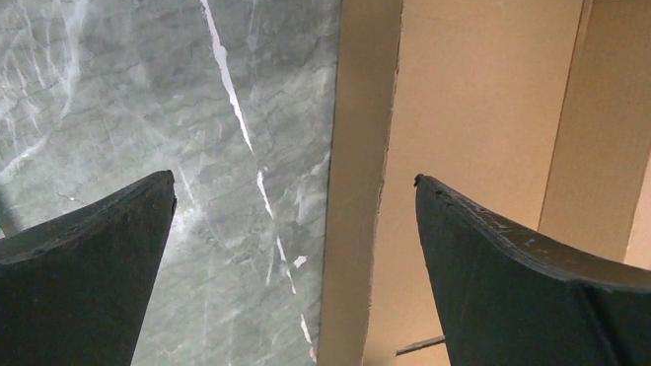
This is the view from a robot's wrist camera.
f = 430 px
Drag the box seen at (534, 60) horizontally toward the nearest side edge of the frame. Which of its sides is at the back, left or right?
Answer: left
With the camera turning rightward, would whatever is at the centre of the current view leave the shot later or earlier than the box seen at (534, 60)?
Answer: earlier
